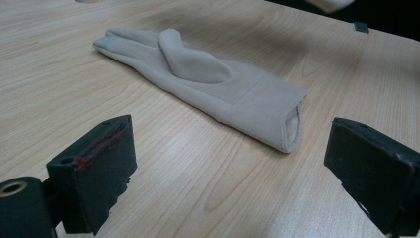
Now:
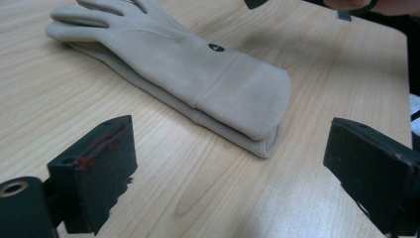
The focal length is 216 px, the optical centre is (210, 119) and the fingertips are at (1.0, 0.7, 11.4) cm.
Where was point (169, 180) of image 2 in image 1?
[199, 177]
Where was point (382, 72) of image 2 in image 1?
[405, 80]
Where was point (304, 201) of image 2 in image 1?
[332, 202]
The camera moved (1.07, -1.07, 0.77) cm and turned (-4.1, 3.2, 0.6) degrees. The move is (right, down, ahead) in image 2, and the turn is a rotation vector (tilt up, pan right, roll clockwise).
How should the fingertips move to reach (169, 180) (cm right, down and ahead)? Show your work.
Same point in image 1: (199, 177)
Lens distortion: small
Without the rotation = (199, 177) rotated by (4.1, -3.2, -0.6) degrees = (188, 161)
Disparity in x = 188 - 169 = 19 px
Pixels from centre = 188 - 210 = -22 px
Depth = (focal length * move right - pixels from centre * move ahead) / disparity = (216 * 1.07 - (-22) * 0.77) / 19 = (231.12 - (-16.94)) / 19 = 248.06 / 19 = 13.1 cm
Right of the camera = (x - centre x) * depth / focal length = (169 - 210) * 13.1 / 216 = -2.5 cm
Down from the camera = (y - centre y) * depth / focal length = (180 - 119) * 13.1 / 216 = 3.7 cm
From the fingertips = (right, down, depth) - fingertips = (-2.5, 3.7, 13.1) - (1.0, 0.7, 11.4) = (-3.5, 3.0, 1.7) cm
Between the fingers? no
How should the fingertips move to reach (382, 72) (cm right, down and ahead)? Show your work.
Same point in image 1: (405, 80)
Lens distortion: small
Without the rotation = (405, 80) rotated by (4.1, -3.2, -0.6) degrees = (386, 64)
Disparity in y = 64 - 72 = -8 px, too small to triangulate
Depth ≈ 25.2 cm
Right of the camera ≈ 20.4 cm
Down from the camera ≈ -5.5 cm
From the fingertips = (right, down, depth) - fingertips = (20.4, -5.5, 25.2) - (1.0, 0.7, 11.4) = (19.4, -6.2, 13.8) cm
Between the fingers? no
